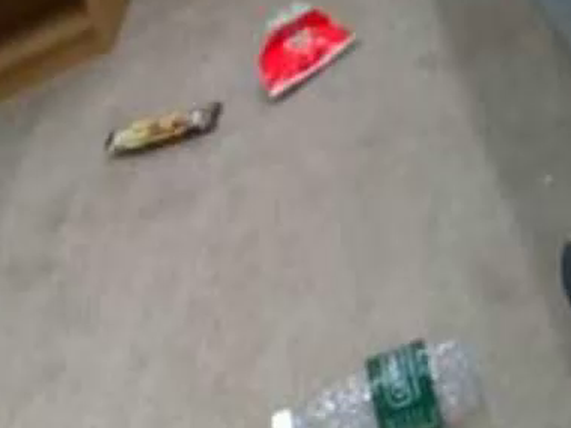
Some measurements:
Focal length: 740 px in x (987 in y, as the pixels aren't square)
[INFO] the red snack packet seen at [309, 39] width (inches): 5.4
